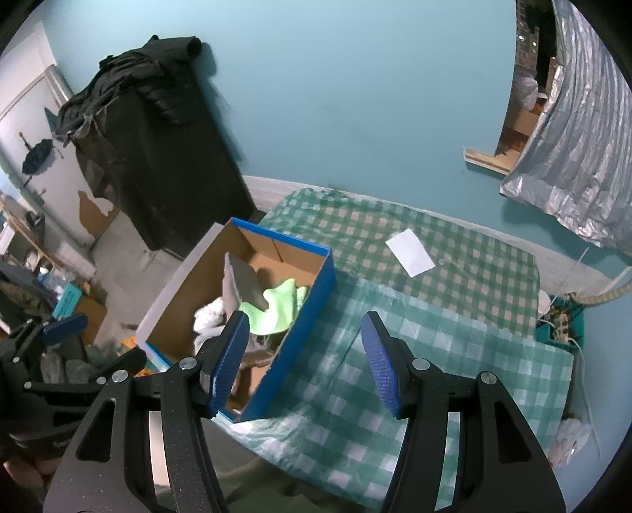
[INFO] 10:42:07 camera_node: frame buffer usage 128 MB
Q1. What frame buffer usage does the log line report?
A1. The log line reports a frame buffer usage of 128 MB.

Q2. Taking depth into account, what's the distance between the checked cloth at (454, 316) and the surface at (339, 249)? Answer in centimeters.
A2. 58.2cm

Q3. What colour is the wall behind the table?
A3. The wall is light blue.

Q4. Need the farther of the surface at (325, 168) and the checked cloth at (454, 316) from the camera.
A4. the surface at (325, 168)

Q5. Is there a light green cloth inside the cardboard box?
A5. Yes, there is a light green cloth in the box.

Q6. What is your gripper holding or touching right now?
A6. Nothing.

